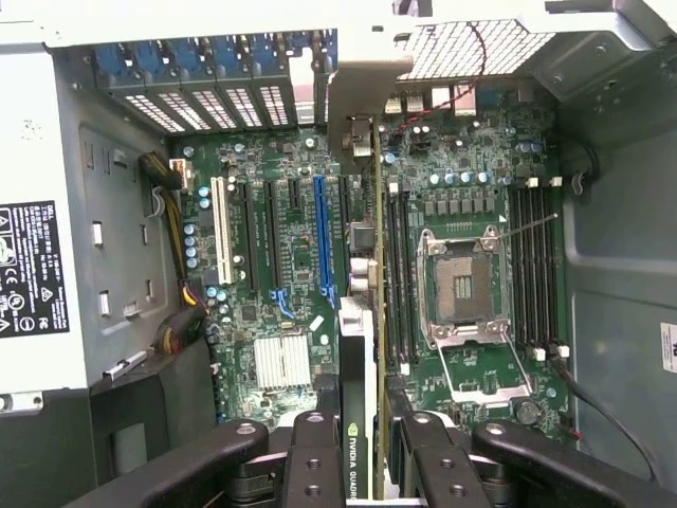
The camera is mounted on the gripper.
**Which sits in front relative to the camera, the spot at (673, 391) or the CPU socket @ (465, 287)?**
The spot at (673, 391)

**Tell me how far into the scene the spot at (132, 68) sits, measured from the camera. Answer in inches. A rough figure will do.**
9 inches

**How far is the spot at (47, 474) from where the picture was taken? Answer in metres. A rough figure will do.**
0.20 metres

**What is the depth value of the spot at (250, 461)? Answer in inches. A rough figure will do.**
4 inches

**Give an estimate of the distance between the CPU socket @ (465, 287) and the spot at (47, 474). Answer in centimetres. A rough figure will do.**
30 centimetres

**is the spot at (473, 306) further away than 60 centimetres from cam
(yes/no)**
No

